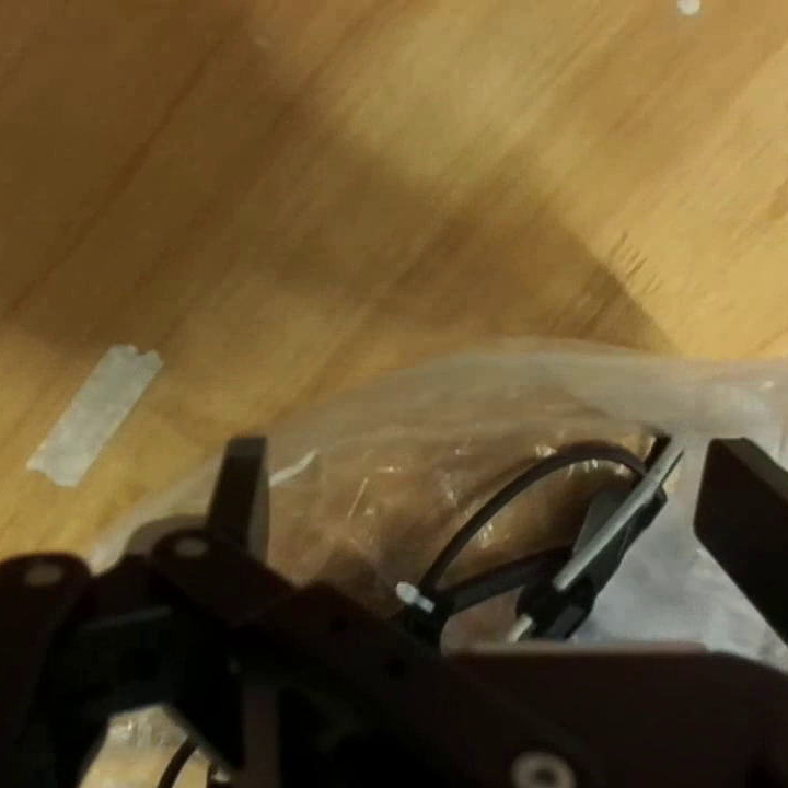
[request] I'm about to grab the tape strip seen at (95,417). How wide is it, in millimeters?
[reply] 13 millimeters
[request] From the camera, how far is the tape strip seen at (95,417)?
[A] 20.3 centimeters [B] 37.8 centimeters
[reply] A
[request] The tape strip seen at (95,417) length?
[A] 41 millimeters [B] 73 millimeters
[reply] A
